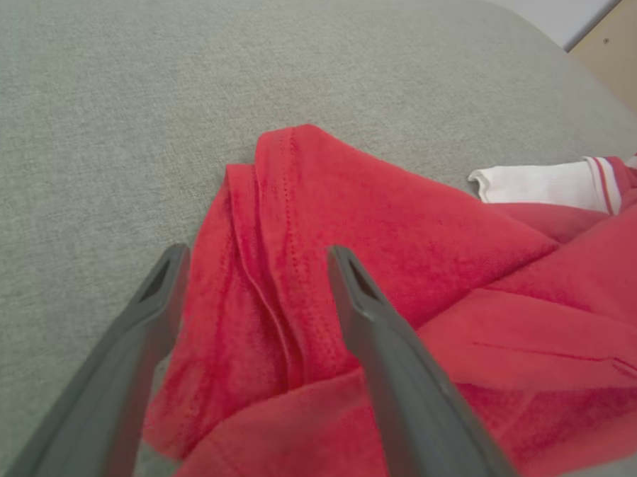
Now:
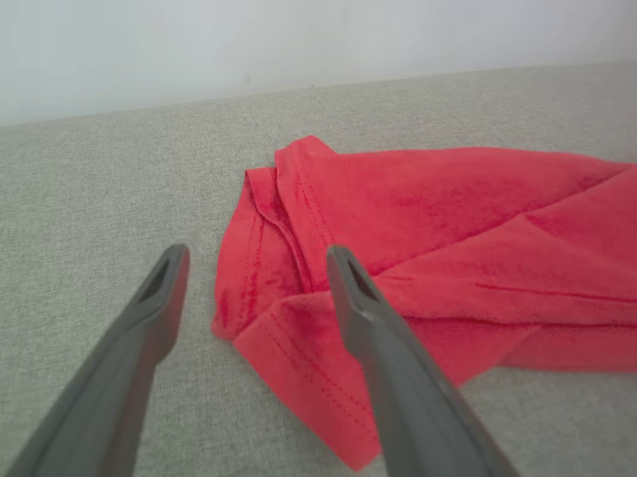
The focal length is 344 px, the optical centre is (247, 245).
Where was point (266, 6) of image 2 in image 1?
out of view
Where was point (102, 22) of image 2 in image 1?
out of view
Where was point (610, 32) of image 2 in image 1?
out of view
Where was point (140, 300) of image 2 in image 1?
on the gripper
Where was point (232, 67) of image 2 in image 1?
out of view
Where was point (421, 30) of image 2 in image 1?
out of view
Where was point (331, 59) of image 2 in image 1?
out of view
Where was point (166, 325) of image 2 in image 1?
on the gripper
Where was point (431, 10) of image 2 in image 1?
out of view
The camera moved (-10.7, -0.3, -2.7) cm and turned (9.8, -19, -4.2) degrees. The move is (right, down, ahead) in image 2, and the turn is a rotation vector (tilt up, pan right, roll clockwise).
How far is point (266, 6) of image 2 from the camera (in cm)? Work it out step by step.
In image 1: out of view, so can't triangulate
Depth by eye ≈ 38.2 cm
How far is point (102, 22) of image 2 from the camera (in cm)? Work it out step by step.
In image 1: out of view, so can't triangulate
Depth by eye ≈ 35.8 cm
